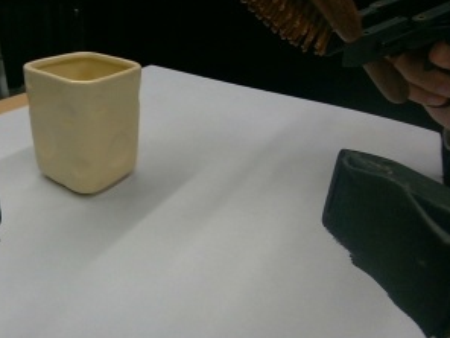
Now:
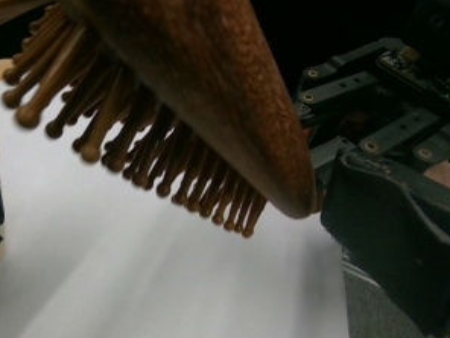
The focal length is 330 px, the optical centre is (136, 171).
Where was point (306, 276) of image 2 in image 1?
hidden
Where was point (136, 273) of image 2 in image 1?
[235, 186]
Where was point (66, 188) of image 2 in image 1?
[173, 137]
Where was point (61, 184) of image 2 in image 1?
[169, 135]
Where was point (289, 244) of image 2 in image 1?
hidden
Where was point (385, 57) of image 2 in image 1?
out of view
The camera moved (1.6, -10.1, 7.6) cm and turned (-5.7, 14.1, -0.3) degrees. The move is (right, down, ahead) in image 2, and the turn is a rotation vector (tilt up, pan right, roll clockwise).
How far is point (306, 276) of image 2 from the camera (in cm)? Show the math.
Match in image 1: hidden, so can't triangulate
Depth ≈ 30.0 cm
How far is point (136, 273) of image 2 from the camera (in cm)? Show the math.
Match in image 1: (235, 186)
Lens distortion: small
Corrected for the turn = (235, 186) rotated by (5.7, -14.1, 0.3) degrees = (151, 153)
Disparity in y = 153 - 273 = -120 px
Pixels from centre = 153 - 171 = -18 px
Depth = (focal length * move down - pixels from centre * move ahead) / disparity = (330 * (-10.1) - (-18) * 7.6) / (-120) = (-3333 - (-136.8)) / (-120) = -3196.2 / (-120) = 26.6 cm
